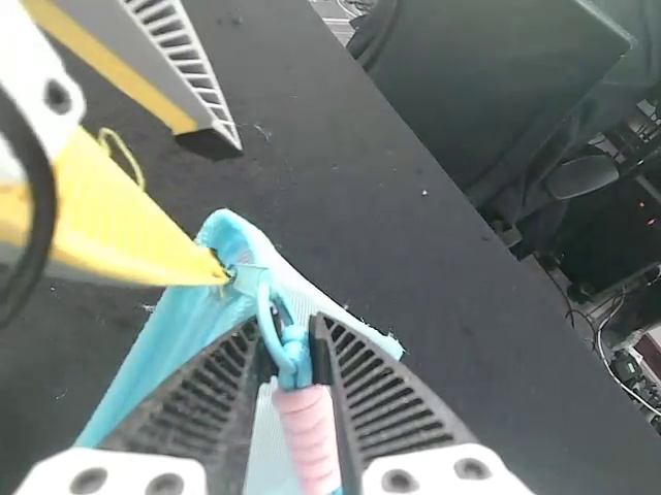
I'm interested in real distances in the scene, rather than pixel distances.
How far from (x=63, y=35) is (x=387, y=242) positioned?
35.0 cm

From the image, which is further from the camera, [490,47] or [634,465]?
[490,47]

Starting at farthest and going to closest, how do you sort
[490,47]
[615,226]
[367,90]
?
[615,226] > [490,47] > [367,90]

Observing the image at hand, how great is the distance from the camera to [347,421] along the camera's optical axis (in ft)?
0.30

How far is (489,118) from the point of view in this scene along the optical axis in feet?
2.46

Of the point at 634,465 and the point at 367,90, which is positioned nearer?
the point at 634,465

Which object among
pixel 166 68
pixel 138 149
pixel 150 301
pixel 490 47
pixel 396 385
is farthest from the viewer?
pixel 490 47

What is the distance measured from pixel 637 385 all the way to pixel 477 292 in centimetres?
130.6

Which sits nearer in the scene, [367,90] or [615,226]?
[367,90]

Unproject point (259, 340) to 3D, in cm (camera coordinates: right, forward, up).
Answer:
(-1.7, 12.1, -2.6)

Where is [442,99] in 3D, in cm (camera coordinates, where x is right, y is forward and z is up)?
(19.4, 77.0, 23.2)

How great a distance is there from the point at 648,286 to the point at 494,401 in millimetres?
1539

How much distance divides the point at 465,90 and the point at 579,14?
0.19 m

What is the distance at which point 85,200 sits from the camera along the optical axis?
3.81 inches

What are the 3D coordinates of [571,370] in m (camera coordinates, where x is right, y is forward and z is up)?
(0.229, 0.435, -0.120)

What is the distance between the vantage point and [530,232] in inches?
44.28

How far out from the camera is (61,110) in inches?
3.59

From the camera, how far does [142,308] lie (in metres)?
0.32

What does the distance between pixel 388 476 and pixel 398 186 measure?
1.398 feet

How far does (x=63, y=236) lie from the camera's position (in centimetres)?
9.1

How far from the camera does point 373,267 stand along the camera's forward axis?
1.365 ft

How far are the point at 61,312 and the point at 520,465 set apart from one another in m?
0.35

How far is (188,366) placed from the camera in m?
0.10
